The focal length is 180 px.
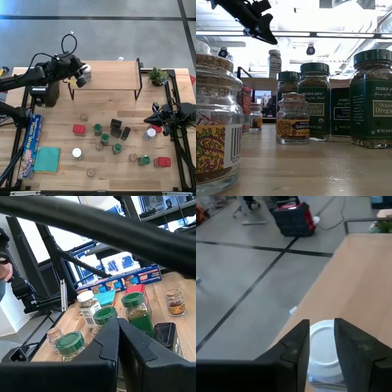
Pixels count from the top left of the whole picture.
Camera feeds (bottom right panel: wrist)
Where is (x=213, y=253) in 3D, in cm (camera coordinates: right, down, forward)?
(-147.9, -74.5, 331.7)

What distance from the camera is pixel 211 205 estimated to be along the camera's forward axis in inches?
184.62

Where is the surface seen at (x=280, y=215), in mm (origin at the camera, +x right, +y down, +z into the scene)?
(-200, -1146, 2604)

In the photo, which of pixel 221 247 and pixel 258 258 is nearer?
pixel 258 258

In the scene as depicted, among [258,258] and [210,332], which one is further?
[258,258]

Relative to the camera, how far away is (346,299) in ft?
0.917

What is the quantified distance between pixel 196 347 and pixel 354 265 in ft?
6.349

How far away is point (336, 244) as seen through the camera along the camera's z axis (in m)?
2.210

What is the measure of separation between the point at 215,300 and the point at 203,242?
7.480ft

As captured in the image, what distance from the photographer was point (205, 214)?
4.600 meters

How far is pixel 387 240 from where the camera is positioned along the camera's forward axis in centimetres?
33.6

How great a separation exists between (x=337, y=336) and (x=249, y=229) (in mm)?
3750

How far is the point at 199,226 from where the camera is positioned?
15.520 feet

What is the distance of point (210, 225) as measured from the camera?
4.476m

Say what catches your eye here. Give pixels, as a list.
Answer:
- white lid [325, 348]

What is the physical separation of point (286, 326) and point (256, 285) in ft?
6.419

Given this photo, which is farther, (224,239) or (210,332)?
(224,239)

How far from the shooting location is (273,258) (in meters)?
2.464
